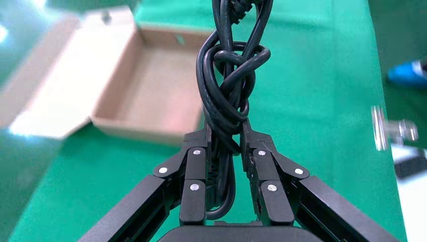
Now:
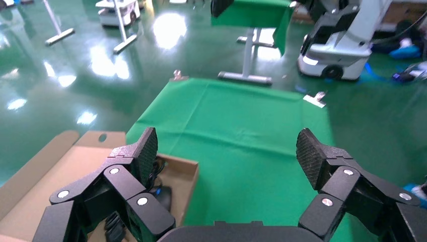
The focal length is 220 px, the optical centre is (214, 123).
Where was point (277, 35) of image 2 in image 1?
out of view
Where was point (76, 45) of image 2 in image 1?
out of view
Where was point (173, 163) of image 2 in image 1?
[193, 39]
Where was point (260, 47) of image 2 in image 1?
out of view
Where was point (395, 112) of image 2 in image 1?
out of view
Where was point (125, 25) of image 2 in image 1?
out of view
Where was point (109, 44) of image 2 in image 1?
out of view
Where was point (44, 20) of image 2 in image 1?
out of view
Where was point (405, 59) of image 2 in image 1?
out of view
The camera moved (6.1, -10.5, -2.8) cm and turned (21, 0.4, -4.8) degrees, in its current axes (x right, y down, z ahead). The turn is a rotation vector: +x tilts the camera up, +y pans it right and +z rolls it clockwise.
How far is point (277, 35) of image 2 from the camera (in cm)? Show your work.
Same point in image 1: out of view, so can't triangulate
Depth by eye ≈ 172.6 cm
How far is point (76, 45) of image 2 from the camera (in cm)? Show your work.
Same point in image 1: out of view, so can't triangulate
Depth by eye ≈ 286.0 cm
